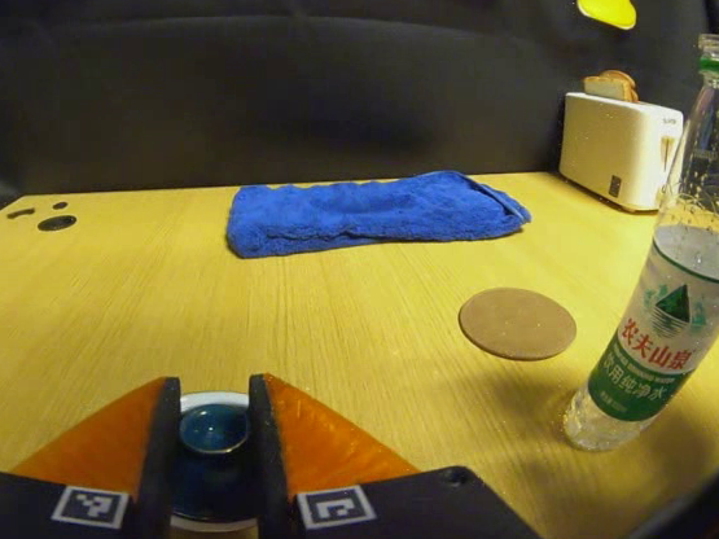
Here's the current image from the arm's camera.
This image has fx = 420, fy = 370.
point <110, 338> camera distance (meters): 0.272
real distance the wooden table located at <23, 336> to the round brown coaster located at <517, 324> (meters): 0.381
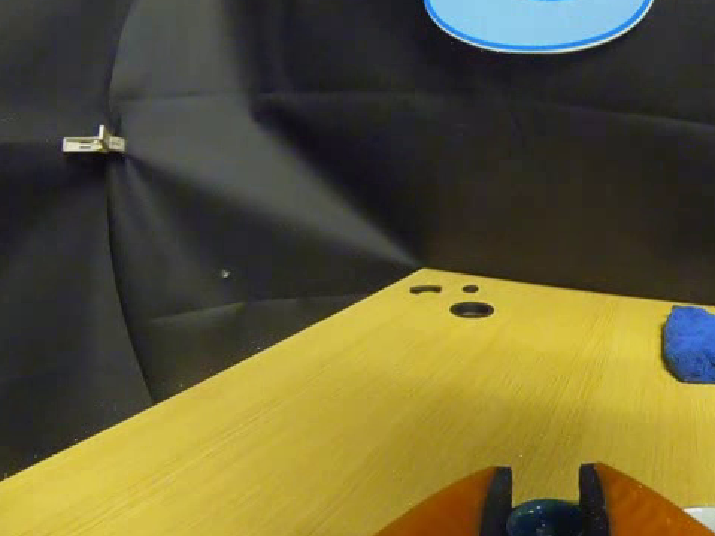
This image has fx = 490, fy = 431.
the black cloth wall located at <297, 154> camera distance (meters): 0.765
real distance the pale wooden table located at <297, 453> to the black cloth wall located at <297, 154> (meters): 0.556
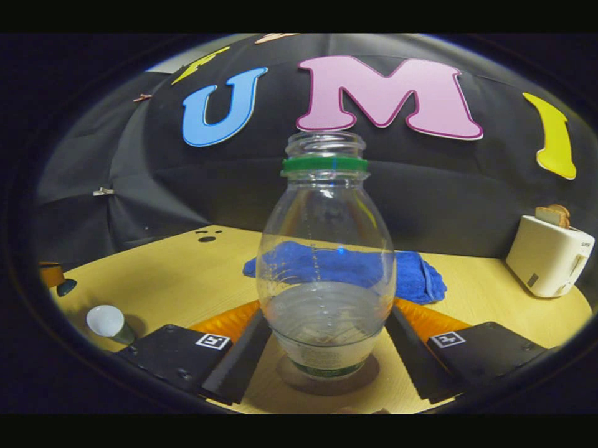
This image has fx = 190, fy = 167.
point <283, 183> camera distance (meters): 0.457
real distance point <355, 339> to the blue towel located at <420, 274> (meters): 0.260
